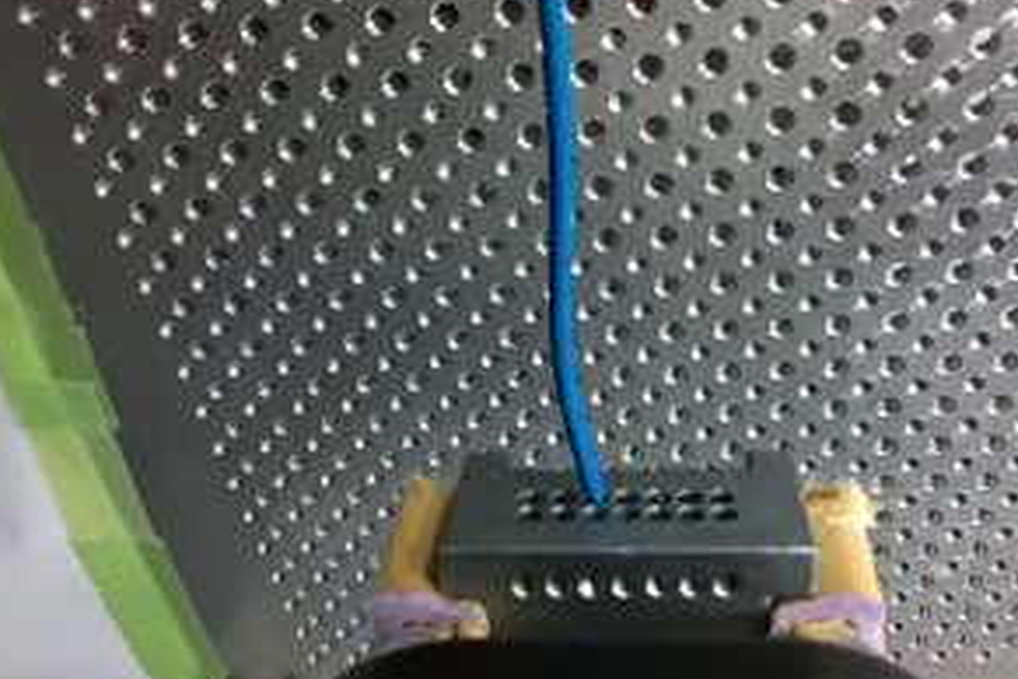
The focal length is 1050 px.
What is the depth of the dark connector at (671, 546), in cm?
11.1
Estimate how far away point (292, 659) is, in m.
0.523
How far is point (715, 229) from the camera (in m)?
0.362
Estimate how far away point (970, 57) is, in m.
0.317
